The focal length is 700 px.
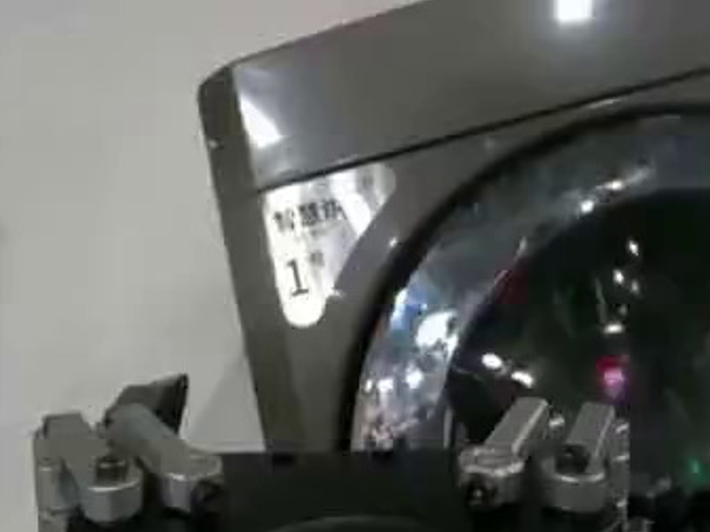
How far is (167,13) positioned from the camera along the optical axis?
147.8 centimetres

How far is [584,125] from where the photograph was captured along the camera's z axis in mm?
583

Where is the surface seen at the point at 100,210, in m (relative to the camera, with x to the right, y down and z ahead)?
(-0.531, -0.116, 1.403)

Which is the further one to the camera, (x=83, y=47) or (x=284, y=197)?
(x=83, y=47)

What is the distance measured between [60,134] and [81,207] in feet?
0.600

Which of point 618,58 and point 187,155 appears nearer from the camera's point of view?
point 618,58

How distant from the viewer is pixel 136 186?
1.405m

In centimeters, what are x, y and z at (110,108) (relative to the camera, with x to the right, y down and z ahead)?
(-52.9, -34.0, 144.7)

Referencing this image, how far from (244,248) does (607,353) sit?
310 mm

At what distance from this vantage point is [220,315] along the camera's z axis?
1336 mm

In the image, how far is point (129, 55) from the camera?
1.468m

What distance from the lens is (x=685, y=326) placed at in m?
0.585

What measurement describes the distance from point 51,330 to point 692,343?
1.174 m

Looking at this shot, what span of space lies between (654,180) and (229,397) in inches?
36.65

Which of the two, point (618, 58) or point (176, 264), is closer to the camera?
point (618, 58)

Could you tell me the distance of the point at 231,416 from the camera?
4.264 feet

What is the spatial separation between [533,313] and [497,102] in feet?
0.585

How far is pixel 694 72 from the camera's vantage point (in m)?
0.590

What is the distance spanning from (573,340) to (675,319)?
0.267 ft

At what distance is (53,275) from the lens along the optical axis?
138.4cm

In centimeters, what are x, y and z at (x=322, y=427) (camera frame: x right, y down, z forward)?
(-2.8, 12.8, 56.3)
